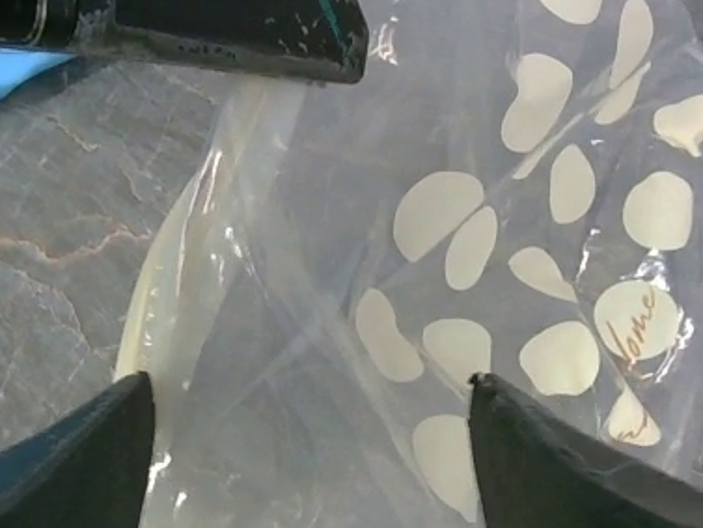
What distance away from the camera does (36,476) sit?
87 mm

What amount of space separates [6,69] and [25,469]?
32.5 cm

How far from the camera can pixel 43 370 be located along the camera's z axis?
12.84 inches

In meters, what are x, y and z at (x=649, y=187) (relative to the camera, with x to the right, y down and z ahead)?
(0.139, -0.035, 0.347)

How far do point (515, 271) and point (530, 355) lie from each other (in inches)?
1.55

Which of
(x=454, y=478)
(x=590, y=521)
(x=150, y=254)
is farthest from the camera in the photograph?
(x=150, y=254)

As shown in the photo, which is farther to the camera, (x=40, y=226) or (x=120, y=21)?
(x=40, y=226)

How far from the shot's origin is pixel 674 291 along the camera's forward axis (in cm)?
32.8

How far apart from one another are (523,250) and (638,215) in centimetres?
5.7

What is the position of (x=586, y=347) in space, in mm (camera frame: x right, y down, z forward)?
(102, 37, 321)

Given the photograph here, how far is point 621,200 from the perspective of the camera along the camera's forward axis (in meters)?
0.346

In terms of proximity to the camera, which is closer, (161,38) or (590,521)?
(590,521)

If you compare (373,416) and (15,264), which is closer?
(373,416)

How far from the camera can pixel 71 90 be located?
1.239 feet

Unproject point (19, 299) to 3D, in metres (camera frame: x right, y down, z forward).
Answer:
(-0.158, 0.017, 0.339)

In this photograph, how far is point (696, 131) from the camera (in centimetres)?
35.3

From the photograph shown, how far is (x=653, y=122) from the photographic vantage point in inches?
14.06

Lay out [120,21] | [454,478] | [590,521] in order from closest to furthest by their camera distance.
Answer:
[590,521] → [120,21] → [454,478]

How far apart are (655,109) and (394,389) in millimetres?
185

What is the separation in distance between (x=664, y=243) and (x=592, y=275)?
0.036m

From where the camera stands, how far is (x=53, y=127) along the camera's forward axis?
37.0 cm

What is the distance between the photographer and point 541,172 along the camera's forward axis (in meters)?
0.351

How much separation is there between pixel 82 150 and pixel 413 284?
18.0cm
